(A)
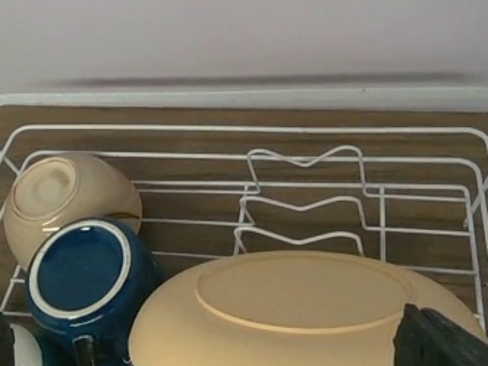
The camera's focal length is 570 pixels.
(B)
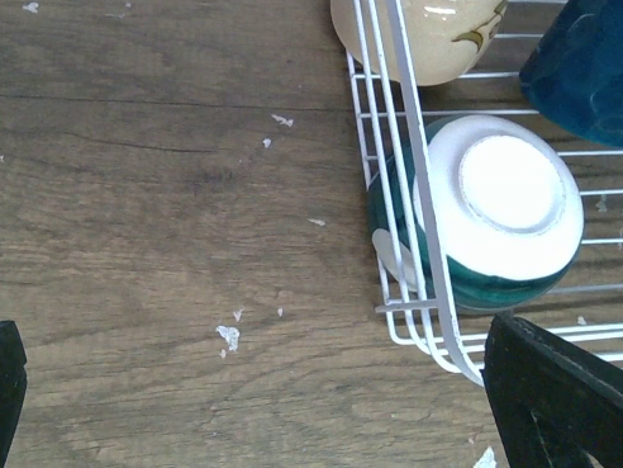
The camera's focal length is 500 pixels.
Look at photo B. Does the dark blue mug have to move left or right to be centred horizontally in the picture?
left
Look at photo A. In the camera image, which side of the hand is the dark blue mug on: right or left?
left
